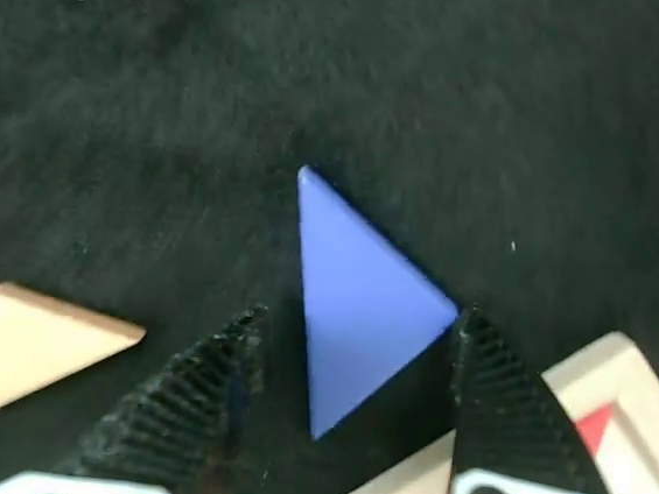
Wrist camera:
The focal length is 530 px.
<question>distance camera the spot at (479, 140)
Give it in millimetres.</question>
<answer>about 124 millimetres</answer>
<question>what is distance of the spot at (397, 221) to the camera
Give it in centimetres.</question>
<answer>about 12.8 centimetres</answer>
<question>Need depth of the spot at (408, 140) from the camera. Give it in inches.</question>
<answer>about 4.9 inches</answer>
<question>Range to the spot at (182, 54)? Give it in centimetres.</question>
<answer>about 11.6 centimetres</answer>
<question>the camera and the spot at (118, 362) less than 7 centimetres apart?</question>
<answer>no</answer>
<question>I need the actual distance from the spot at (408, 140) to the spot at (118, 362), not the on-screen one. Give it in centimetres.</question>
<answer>about 9.2 centimetres</answer>
